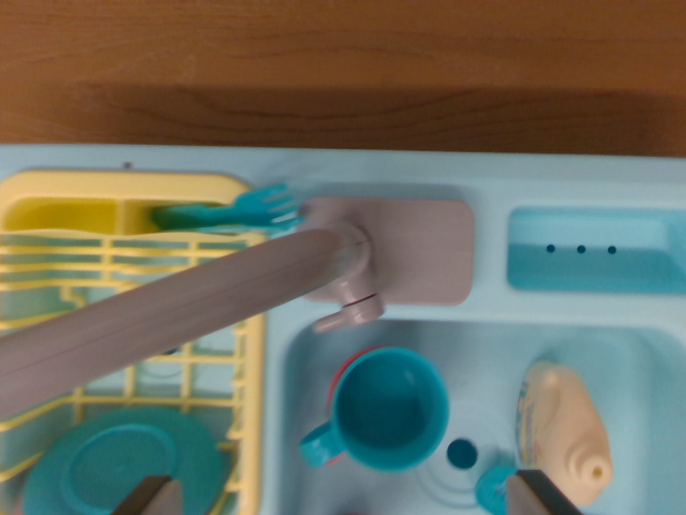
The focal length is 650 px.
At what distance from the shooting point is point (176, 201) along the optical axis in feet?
1.05

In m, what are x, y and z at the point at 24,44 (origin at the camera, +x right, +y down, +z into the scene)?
(-0.210, -0.143, 0.429)

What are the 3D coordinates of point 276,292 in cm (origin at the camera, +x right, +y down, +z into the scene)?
(-1.9, 0.7, 16.9)

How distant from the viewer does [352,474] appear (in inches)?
15.06

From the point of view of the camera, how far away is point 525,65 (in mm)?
409

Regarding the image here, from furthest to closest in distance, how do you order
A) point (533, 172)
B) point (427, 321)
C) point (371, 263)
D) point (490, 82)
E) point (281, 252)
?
point (490, 82)
point (427, 321)
point (533, 172)
point (371, 263)
point (281, 252)

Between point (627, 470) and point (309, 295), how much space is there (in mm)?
219

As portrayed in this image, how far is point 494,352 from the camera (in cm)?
38.0

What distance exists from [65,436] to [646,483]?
0.32 m

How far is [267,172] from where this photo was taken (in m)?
0.31

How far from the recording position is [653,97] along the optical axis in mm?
406

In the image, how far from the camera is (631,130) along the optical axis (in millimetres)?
408

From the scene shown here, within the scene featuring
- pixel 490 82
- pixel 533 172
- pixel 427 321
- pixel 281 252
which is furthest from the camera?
pixel 490 82

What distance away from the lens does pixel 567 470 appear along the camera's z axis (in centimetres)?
28.9

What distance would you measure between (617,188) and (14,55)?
1.237 ft

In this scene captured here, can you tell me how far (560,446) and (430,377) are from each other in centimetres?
6.7

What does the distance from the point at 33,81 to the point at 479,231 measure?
30.8 cm

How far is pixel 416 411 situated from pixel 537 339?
0.08 meters

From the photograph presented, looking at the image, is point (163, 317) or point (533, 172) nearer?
point (163, 317)

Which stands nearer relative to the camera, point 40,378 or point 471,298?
point 40,378

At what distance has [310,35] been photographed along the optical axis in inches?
16.35

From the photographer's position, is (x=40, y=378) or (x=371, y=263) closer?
(x=40, y=378)

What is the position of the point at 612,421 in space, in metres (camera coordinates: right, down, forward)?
(0.152, 0.090, 0.379)
